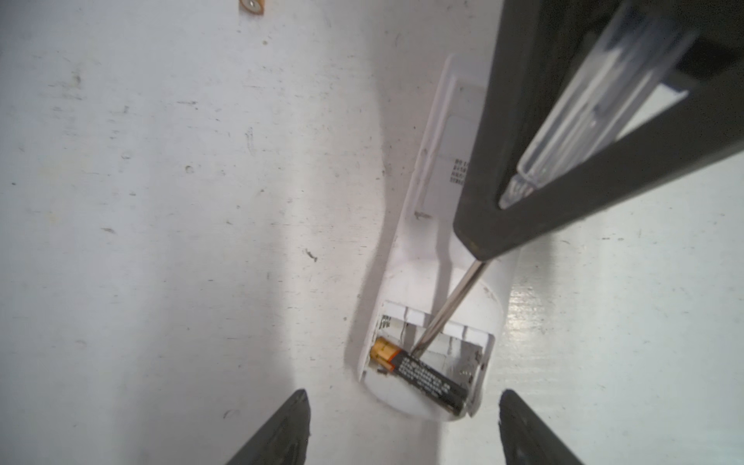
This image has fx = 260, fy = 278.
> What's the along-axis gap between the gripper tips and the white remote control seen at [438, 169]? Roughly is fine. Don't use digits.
fifty-six millimetres
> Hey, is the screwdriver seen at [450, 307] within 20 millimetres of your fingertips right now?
nope
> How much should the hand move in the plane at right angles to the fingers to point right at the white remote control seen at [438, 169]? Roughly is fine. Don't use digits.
nineteen millimetres right / sixty-seven millimetres up
